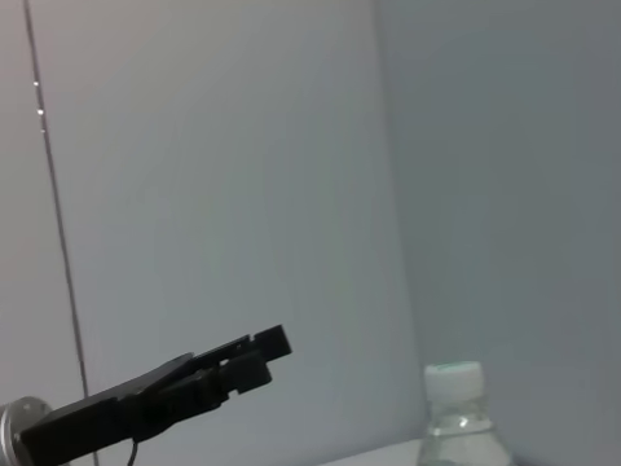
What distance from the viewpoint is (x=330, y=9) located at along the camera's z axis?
92.1cm

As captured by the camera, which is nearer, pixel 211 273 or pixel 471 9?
pixel 471 9

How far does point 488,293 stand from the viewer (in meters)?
0.81

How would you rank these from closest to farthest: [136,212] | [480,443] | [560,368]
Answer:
[480,443], [560,368], [136,212]

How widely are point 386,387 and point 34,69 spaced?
528mm

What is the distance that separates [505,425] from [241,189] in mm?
384

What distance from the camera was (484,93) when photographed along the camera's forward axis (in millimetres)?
762

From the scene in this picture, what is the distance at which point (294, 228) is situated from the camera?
0.90 m

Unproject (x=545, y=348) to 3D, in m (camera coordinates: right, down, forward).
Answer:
(0.224, 0.111, 0.740)

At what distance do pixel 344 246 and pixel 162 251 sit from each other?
21.7 cm

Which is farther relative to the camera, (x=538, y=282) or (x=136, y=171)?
(x=136, y=171)

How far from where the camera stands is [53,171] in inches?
31.53

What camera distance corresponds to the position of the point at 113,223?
32.33 inches

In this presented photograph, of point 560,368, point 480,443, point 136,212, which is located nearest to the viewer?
point 480,443

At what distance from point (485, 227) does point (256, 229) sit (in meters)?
0.26

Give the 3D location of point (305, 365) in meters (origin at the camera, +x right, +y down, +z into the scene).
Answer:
(-0.005, 0.154, 0.905)

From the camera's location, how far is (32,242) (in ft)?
2.60

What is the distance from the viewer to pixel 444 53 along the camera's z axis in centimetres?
81.4

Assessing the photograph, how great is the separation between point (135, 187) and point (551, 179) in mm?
420

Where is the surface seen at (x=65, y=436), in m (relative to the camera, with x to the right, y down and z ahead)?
(-0.135, 0.112, 0.436)

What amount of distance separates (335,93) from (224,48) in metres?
0.14

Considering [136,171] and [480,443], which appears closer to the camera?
[480,443]

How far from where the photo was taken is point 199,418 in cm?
85.4
